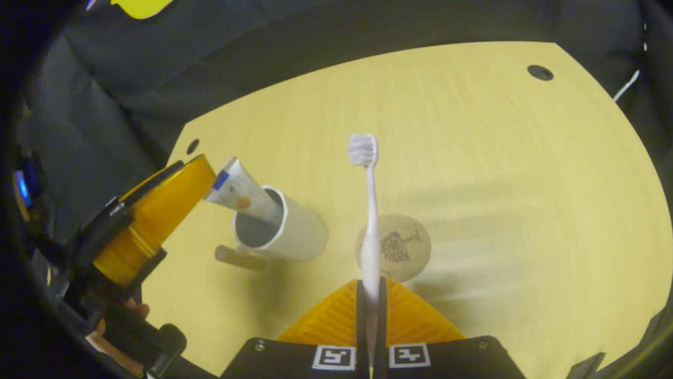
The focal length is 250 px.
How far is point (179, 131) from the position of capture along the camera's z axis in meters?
0.793

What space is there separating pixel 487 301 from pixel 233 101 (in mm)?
820

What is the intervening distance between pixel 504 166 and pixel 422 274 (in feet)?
0.647

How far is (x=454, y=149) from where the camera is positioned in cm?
31.4

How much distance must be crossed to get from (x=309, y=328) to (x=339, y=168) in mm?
314

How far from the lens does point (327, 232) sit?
333 millimetres

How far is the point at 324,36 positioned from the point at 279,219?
0.464 metres

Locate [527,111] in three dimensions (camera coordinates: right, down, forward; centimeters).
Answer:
(30.6, -14.5, 28.1)

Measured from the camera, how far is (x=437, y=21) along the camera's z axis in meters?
0.362

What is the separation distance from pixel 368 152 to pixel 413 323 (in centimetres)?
11.4

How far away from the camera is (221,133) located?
609 millimetres

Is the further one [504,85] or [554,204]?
[504,85]

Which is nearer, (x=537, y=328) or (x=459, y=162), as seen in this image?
(x=537, y=328)

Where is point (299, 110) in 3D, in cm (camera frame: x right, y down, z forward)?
(-8.7, -19.8, 50.6)

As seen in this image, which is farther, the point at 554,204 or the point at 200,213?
the point at 200,213

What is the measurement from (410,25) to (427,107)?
24.3 cm

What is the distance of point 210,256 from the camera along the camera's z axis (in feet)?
1.346

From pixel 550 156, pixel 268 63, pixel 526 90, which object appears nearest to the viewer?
pixel 550 156

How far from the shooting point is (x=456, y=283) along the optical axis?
0.233 meters

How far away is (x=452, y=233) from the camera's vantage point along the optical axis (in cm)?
26.3

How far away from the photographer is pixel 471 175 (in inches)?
11.21

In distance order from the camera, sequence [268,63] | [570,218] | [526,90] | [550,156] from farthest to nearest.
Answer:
[268,63], [526,90], [550,156], [570,218]

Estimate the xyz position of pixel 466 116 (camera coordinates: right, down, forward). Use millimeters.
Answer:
(206, -135, 329)
